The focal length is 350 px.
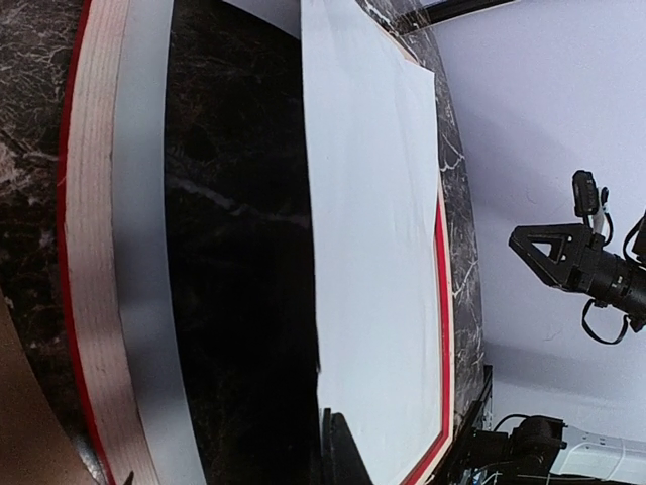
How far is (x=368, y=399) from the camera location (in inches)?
9.16

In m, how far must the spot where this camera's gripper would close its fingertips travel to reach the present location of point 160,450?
0.073

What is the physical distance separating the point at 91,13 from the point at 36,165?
0.190 feet

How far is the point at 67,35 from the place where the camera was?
0.094m

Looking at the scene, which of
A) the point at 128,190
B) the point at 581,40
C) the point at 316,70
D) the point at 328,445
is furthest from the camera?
the point at 581,40

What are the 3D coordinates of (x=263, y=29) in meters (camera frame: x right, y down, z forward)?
(-0.031, -0.129, 0.182)

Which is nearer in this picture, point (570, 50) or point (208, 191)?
point (208, 191)

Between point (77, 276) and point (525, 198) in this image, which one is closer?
point (77, 276)

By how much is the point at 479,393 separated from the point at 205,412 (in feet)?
1.812

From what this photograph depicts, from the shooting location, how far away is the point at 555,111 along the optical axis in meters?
0.483

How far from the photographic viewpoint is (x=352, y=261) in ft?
0.759

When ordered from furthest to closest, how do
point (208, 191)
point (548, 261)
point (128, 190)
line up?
point (548, 261), point (208, 191), point (128, 190)

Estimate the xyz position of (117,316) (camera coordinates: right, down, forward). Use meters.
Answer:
(-0.062, 0.023, 0.095)

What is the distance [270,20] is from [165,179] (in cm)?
13.1

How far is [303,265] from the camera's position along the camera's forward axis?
0.193 m

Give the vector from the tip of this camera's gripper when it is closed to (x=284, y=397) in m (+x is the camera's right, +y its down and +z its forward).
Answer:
(-0.019, 0.027, 0.078)

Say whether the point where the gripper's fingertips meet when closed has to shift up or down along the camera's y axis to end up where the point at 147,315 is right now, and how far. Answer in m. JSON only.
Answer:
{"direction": "up", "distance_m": 0.026}

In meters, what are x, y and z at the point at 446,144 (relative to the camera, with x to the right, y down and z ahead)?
(0.187, -0.139, 0.453)

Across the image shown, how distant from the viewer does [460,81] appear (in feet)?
1.898

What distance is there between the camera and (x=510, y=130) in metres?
0.539

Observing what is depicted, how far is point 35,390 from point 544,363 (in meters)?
0.727

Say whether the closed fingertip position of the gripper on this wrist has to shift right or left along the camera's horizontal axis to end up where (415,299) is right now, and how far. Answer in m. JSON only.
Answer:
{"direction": "right", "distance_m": 0.089}

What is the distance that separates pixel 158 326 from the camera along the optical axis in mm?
123

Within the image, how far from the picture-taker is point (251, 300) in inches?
6.35

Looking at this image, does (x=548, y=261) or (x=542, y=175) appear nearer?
(x=548, y=261)

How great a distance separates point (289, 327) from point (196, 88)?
5.06 inches

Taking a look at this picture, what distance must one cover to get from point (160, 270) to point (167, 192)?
0.103 ft
